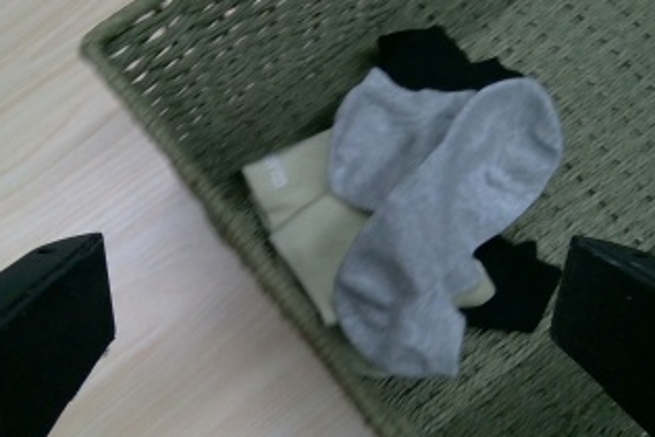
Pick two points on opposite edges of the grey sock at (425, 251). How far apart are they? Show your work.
True size: about 14.0 cm
Edges: (372, 361), (510, 79)
Apparent size = sqrt((510 - 372)^2 + (361 - 79)^2) = 314 px
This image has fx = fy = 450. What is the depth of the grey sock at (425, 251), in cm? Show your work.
Distance = focal length * true size / apparent size = 450 * 14.0 / 314 = 20.1 cm
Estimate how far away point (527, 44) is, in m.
0.282
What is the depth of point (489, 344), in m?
0.250
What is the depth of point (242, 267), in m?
0.266
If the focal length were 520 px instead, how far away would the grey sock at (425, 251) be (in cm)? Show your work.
Distance = focal length * true size / apparent size = 520 * 14.0 / 314 = 23.2 cm
